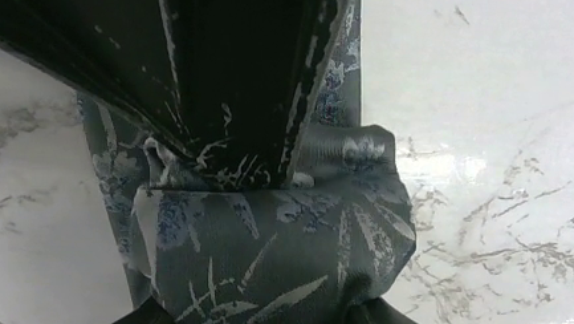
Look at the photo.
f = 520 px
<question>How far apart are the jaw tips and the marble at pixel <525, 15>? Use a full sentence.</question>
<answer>The marble at pixel <525, 15> is located 10.2 centimeters from the end effector's fingertips.</answer>
